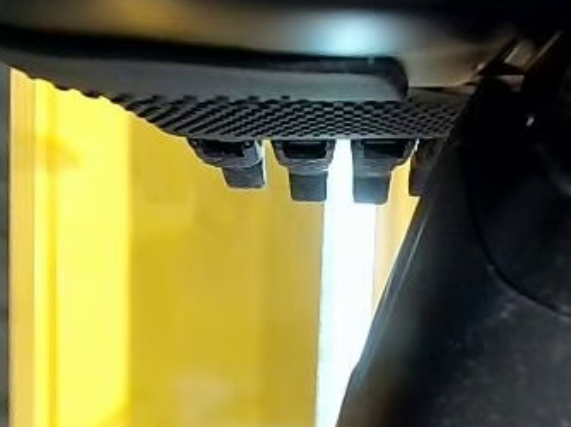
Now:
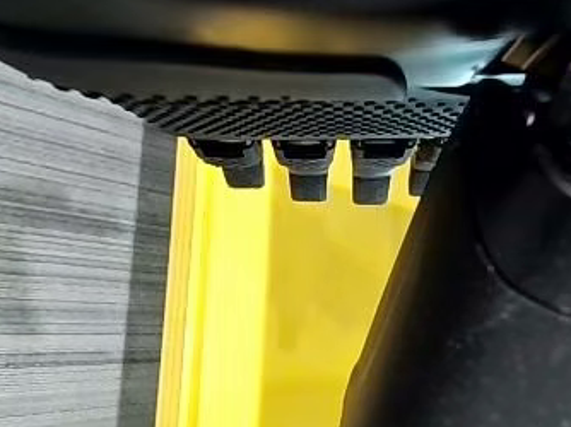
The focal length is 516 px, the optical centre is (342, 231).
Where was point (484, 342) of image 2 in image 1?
on the gripper
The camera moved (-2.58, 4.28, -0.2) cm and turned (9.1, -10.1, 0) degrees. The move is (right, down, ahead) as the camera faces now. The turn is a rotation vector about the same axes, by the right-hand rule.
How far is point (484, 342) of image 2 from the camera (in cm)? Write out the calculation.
In image 1: it moves with the camera, so can't triangulate
Depth ≈ 6.3 cm
